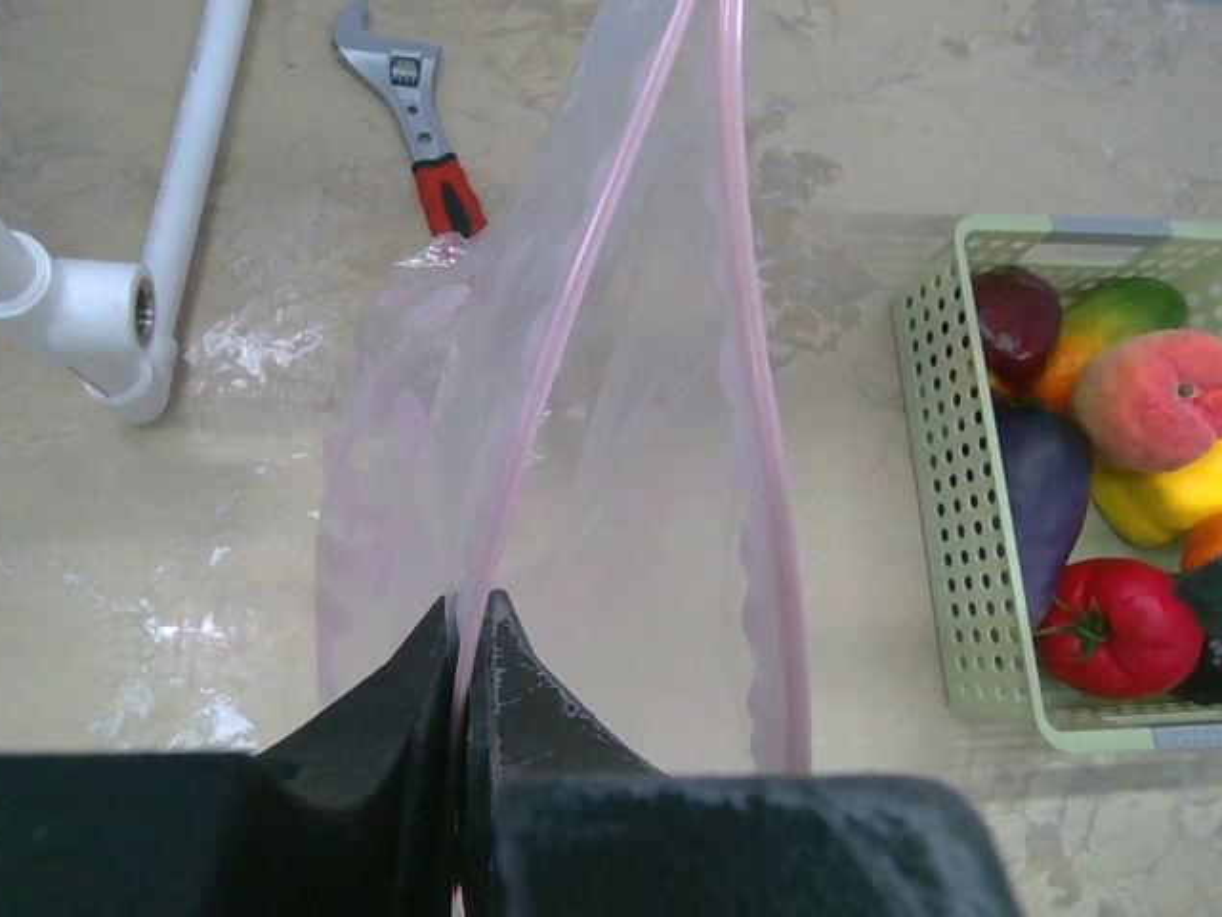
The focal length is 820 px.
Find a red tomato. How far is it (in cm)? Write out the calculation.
Position in the image: (1121, 631)
Endpoints: (1095, 694), (1154, 566)
Size in the image = √((1154 − 1095)² + (694 − 566)²) = 141 px
Real size ≈ 7.8 cm
Depth = focal length × real size / size in the image = 820 × 7.8 / 141 = 45.4 cm
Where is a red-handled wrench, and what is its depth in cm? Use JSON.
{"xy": [390, 62], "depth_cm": 51.5}
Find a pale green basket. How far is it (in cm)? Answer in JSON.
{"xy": [1075, 249], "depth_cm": 49.7}
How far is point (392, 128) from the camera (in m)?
0.52
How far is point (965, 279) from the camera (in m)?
0.46
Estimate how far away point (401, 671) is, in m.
0.10
